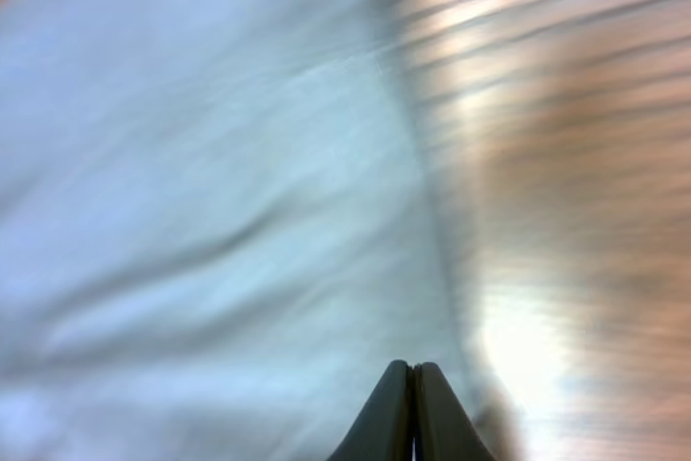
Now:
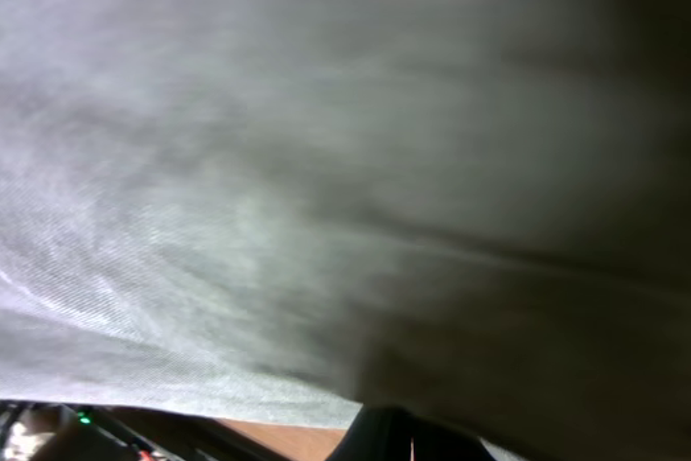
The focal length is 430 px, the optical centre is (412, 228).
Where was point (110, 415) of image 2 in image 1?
out of view
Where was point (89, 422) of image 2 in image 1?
out of view
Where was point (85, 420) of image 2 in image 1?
out of view
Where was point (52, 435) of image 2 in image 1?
out of view
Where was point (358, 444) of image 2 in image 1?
on the gripper
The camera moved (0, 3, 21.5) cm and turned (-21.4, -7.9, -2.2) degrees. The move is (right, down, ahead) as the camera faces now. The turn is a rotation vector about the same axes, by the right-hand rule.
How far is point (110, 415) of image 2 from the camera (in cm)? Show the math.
Match in image 1: out of view, so can't triangulate
Estimated depth: about 31.7 cm
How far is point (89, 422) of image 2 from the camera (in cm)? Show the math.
Match in image 1: out of view, so can't triangulate
Estimated depth: about 31.9 cm
